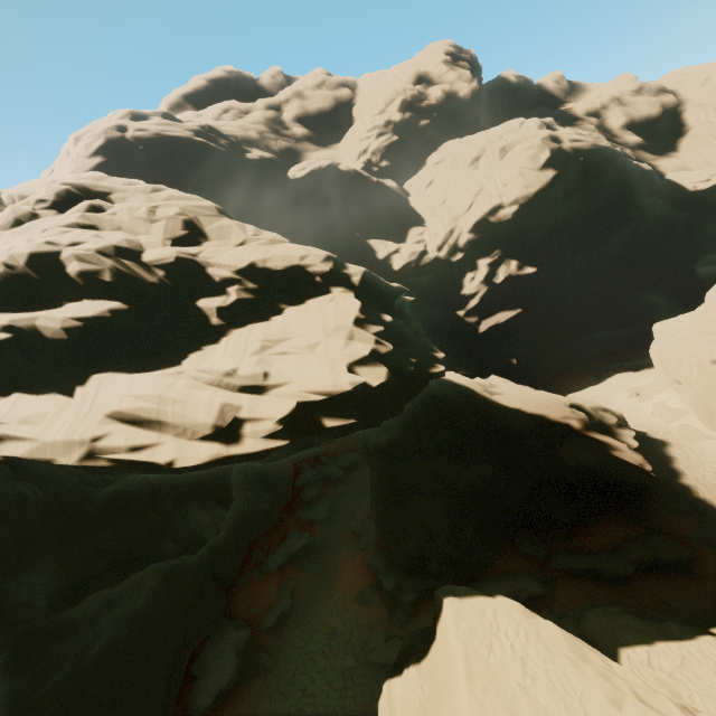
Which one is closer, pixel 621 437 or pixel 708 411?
pixel 621 437

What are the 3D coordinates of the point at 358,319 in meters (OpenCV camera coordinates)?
(0.02, -1.59, 14.74)

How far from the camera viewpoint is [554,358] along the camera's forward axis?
181 feet

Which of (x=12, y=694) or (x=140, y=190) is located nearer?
(x=12, y=694)

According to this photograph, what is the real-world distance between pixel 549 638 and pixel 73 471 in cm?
1457

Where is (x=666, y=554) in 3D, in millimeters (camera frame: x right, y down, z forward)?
(15483, 9863, 17984)

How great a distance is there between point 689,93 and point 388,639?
111m

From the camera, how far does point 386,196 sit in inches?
2495

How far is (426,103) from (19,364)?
76.0m

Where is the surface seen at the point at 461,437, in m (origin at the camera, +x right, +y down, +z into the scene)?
(6.73, 5.20, 23.28)

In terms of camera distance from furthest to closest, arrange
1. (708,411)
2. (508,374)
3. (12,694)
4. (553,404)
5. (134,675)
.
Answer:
(508,374), (708,411), (553,404), (134,675), (12,694)

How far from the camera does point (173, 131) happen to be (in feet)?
191

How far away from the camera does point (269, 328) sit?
583 inches

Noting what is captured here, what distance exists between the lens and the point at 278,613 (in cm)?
2081

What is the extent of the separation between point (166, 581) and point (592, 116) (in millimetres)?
101398

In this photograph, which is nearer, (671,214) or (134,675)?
(134,675)

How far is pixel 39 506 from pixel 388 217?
60.7 m

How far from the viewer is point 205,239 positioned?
18.4 metres

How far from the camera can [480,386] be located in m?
26.6

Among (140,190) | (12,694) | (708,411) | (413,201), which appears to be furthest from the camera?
(413,201)

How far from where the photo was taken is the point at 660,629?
10.8 metres

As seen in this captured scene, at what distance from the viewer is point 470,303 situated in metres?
54.7

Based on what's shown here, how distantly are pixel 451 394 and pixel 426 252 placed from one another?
126 ft
